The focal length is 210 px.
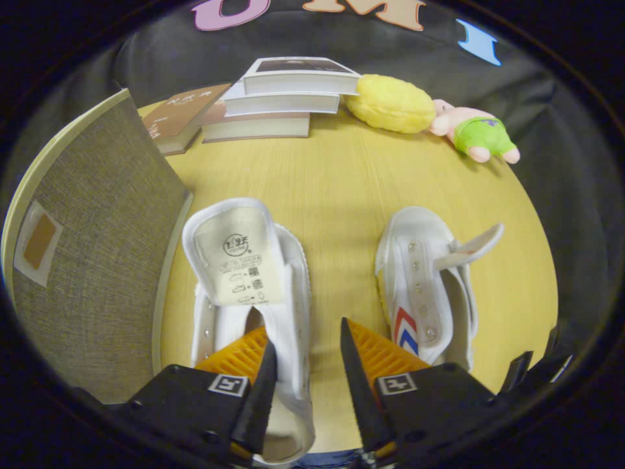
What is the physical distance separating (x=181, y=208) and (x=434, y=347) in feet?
0.92

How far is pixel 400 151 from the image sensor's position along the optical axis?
11.77 inches

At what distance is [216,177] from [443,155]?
0.38 m

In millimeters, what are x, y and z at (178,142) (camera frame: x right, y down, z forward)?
(-206, -164, 250)

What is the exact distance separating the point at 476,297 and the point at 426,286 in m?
0.15

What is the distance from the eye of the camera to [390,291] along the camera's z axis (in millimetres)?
162

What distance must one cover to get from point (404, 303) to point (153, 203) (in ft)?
0.78

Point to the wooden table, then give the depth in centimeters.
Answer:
(338, 176), 26.3 centimeters

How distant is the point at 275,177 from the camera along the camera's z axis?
0.26m

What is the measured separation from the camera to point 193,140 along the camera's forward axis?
28.6 centimetres

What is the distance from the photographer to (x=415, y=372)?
6.2 cm

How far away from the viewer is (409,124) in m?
0.29

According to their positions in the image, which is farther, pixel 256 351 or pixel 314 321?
pixel 314 321

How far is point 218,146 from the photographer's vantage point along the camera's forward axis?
0.923 feet

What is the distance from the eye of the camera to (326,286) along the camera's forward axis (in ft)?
0.65

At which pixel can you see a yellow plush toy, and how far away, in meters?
[390,103], 0.260 meters

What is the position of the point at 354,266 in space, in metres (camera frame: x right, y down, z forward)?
(0.042, 0.037, 0.209)

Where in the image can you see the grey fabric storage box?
(103, 247)

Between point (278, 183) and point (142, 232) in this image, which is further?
point (278, 183)

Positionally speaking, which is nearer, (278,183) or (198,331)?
(198,331)
